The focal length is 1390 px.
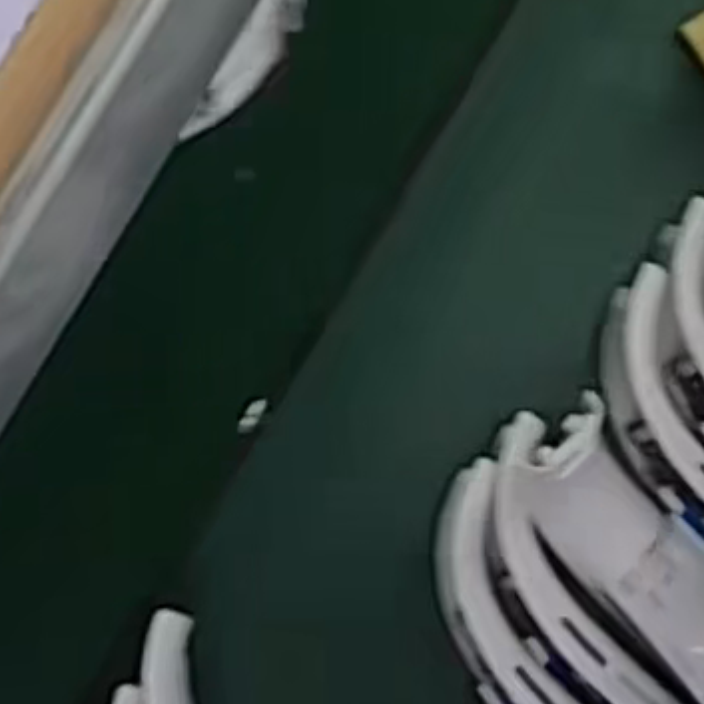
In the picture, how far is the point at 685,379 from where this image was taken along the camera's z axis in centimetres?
57.6

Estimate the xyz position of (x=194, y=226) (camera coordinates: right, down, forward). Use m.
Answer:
(-0.070, -0.056, 0.625)

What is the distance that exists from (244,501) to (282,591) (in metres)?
0.042

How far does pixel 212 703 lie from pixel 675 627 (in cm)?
19.4

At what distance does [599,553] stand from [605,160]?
17.7 cm

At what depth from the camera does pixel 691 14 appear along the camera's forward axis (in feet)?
2.027

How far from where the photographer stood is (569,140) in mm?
624

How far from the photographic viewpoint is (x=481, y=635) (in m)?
0.551

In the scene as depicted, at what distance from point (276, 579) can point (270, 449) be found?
56mm

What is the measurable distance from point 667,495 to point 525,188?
0.153 meters

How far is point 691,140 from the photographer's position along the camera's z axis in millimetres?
615

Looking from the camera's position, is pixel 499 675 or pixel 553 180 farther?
pixel 553 180

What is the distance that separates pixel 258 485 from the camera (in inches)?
23.76

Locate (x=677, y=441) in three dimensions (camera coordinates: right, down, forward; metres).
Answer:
(0.132, 0.036, 0.557)

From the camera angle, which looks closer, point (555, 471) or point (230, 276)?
point (555, 471)

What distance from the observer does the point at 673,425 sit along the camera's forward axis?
55.9 centimetres

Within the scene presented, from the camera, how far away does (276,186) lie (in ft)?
2.045

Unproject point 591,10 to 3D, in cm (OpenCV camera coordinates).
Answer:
(10.7, -15.2, 62.3)

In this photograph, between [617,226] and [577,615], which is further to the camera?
[617,226]

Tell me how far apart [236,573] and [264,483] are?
0.040m

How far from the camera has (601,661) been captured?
548mm
